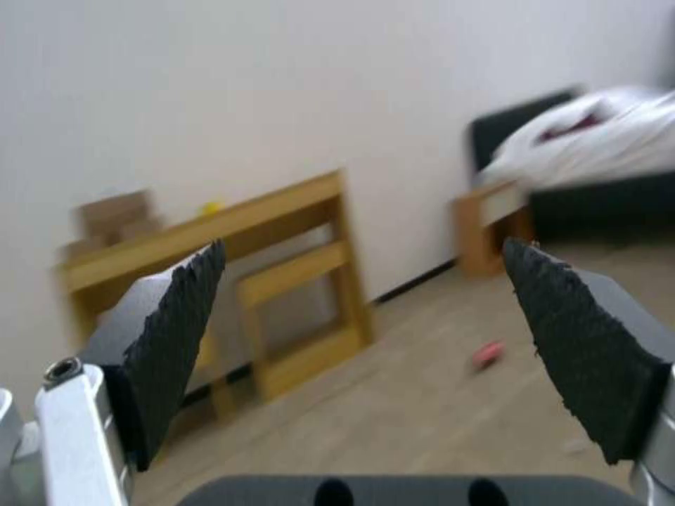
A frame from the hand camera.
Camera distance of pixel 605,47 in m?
Roughly 3.52 m.
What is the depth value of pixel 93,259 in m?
Roughly 1.54 m.
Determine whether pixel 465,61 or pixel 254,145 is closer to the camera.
Pixel 254,145.
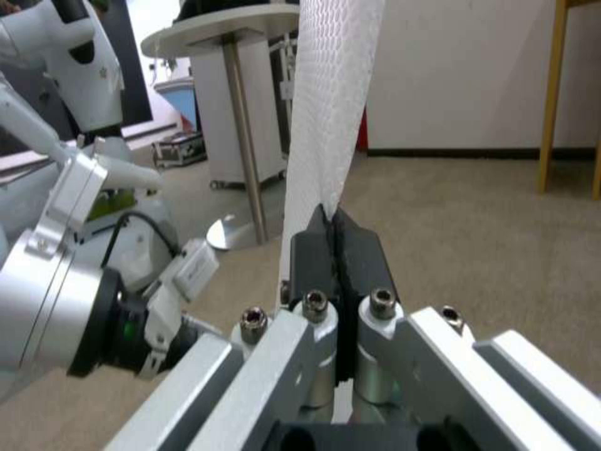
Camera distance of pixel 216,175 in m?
Roughly 2.40 m.
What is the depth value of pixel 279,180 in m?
Roughly 2.34 m.
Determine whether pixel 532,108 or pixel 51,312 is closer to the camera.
Pixel 51,312.
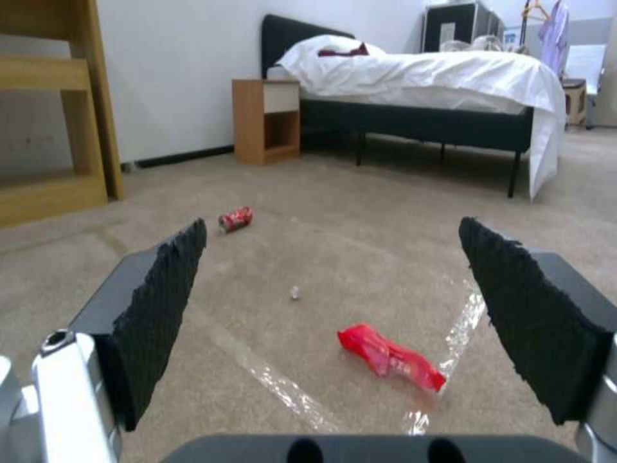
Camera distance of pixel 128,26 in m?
Roughly 1.87 m.
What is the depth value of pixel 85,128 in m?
Roughly 1.46 m.
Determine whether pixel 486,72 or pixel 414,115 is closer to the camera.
Pixel 486,72.
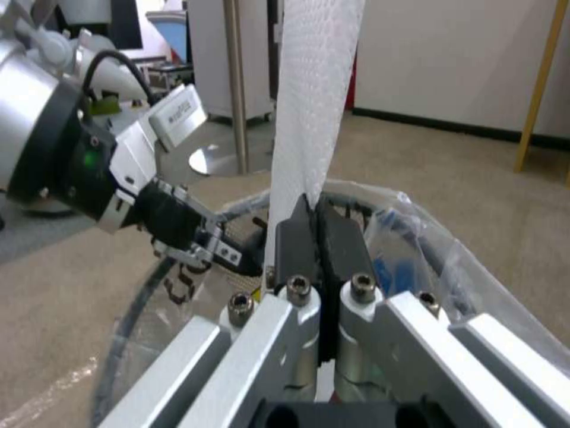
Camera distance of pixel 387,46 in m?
Roughly 2.01 m.
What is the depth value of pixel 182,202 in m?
Roughly 0.24 m.
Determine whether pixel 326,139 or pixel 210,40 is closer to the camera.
Pixel 326,139.
